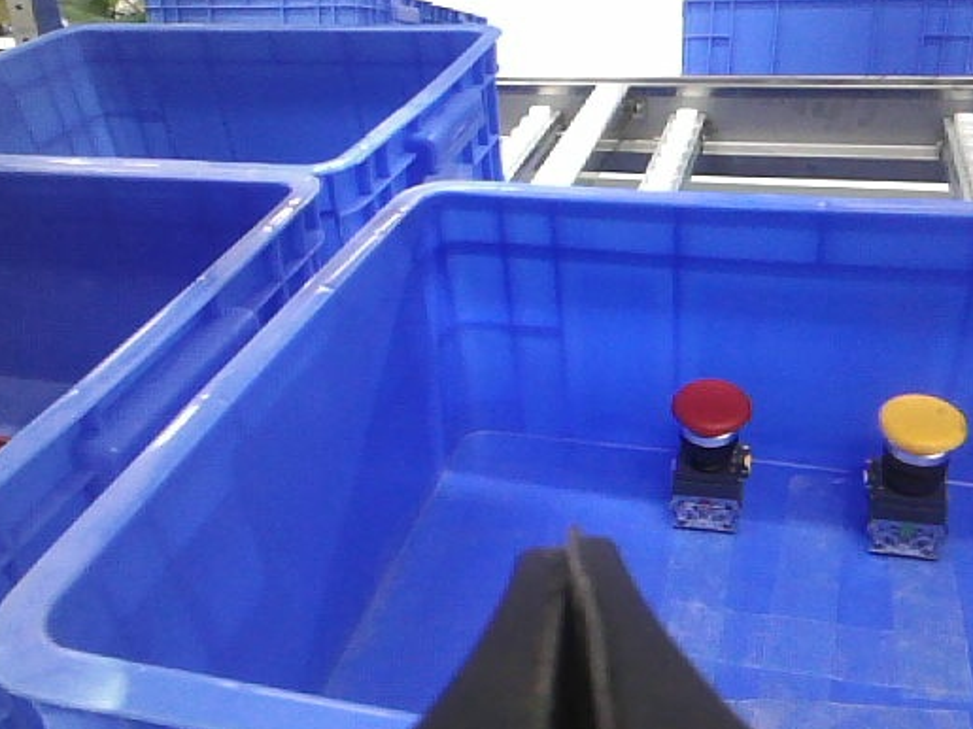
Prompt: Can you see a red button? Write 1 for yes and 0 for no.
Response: 1

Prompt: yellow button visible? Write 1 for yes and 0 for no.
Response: 1

